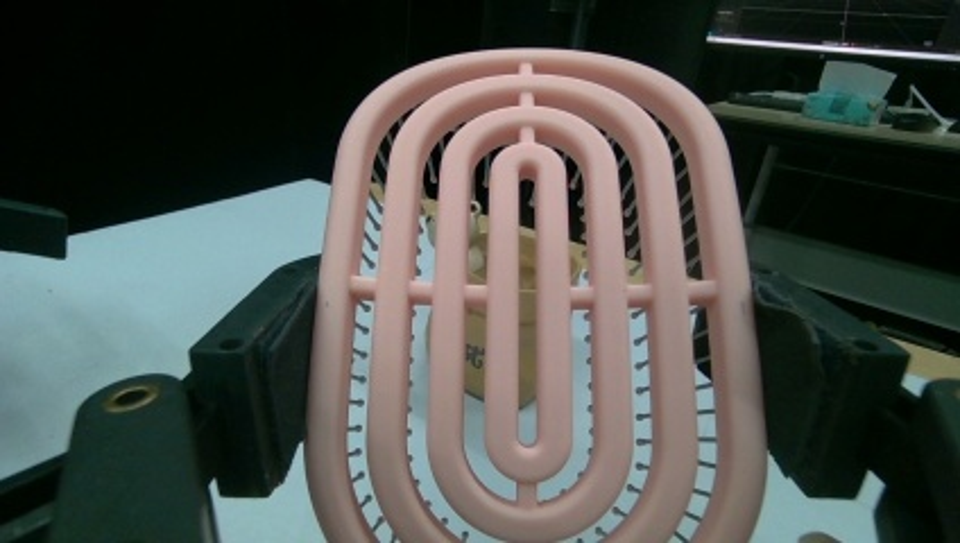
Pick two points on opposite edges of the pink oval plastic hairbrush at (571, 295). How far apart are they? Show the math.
True span: about 6.4 cm
Edge pixels: (321, 294), (751, 297)
Span in pixels = sqrt((751 - 321)^2 + (297 - 294)^2) = 430 px
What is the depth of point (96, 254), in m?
0.401
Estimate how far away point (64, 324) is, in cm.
31.4
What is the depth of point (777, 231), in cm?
149.5
